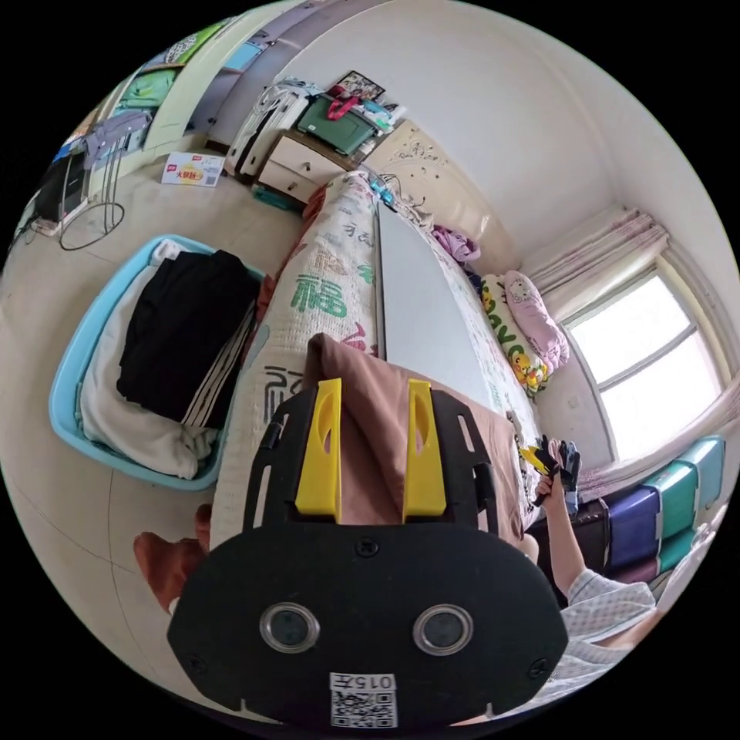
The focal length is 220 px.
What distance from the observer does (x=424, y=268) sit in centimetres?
81.3

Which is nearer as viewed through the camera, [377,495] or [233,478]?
[233,478]

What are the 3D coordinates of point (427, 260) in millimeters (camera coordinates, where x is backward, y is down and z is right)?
(-935, -563, 268)

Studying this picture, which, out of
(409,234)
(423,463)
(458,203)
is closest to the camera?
(423,463)

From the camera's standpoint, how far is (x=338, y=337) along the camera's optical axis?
327mm

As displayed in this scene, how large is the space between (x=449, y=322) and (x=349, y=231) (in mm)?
432

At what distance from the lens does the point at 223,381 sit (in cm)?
37.9

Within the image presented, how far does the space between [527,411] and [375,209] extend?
1.487 metres

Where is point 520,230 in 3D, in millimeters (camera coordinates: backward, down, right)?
(-1673, -1585, 1606)

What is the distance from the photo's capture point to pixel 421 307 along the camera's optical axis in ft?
1.888

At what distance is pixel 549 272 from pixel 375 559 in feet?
8.855

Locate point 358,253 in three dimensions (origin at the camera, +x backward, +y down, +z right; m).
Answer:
(-0.515, -0.326, -0.037)

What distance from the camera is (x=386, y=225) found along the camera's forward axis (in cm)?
77.6

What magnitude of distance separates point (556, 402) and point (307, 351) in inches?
84.02

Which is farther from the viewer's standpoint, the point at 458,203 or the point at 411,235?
the point at 458,203

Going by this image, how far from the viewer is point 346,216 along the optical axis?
608 mm

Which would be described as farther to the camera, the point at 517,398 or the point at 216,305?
the point at 517,398

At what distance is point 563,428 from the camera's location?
1.394 meters

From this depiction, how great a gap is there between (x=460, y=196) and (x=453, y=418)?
2.291 meters

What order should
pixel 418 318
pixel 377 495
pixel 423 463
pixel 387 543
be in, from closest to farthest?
pixel 387 543
pixel 423 463
pixel 377 495
pixel 418 318

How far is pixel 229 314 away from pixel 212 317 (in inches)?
1.74

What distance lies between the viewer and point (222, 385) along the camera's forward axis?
375 millimetres

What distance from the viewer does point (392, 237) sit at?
0.736 m
